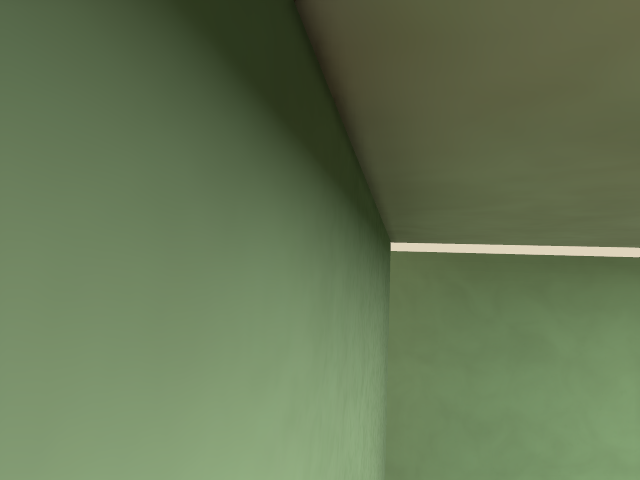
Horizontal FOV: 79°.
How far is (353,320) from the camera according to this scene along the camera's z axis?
35.75 inches

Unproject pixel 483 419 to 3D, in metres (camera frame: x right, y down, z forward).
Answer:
(1.539, 1.689, 3.625)

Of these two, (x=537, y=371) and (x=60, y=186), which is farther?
(x=537, y=371)

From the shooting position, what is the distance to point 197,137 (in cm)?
22.2

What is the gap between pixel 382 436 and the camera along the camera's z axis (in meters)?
2.306

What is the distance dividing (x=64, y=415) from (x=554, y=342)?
4194 mm

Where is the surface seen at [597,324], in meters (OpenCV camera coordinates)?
(2.521, 0.768, 3.499)

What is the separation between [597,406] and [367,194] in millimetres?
3636

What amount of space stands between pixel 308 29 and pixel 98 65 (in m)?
0.352

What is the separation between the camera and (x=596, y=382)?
345.6 cm

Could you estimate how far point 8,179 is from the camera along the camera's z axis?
11.7cm

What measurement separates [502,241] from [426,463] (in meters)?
2.394

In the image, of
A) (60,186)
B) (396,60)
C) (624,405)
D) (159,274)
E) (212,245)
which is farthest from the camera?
(624,405)

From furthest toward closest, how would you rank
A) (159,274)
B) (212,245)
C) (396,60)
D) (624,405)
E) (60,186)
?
(624,405)
(396,60)
(212,245)
(159,274)
(60,186)

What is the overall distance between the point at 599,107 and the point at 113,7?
705 mm

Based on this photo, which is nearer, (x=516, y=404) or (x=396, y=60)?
(x=396, y=60)

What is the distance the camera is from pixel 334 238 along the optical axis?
649 mm

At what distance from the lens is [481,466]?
3.589 m

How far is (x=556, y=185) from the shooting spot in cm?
109.8

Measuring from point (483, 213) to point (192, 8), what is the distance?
1.568 metres

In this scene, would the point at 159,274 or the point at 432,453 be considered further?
the point at 432,453

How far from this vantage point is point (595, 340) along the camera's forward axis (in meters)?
3.490

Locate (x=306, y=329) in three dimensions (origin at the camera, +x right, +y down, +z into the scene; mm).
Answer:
(-17, 111, 476)
